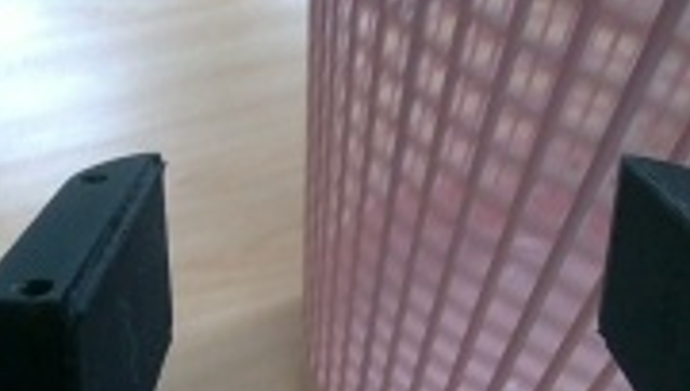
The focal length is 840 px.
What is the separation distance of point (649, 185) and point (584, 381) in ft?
0.372

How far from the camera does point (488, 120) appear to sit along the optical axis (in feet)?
0.551

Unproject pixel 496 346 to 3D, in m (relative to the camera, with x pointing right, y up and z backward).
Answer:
(0.038, -0.038, -0.207)

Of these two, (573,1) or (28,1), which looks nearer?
(573,1)

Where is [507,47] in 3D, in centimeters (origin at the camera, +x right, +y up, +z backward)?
(3.0, 2.7, -15.6)

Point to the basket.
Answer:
[599, 155]

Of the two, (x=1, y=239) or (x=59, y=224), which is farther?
(x=1, y=239)

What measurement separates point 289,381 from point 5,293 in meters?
0.270

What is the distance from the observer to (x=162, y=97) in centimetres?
47.0

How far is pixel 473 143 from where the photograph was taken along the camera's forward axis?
0.575 ft

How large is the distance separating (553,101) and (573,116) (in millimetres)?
12

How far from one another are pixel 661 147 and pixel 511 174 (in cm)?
3.4

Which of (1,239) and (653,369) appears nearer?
(653,369)

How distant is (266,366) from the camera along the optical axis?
0.340 metres

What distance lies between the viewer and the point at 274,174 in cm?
43.6

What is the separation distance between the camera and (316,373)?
0.994ft

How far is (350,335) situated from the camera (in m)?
0.256

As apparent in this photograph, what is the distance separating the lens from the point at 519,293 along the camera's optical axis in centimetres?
19.3
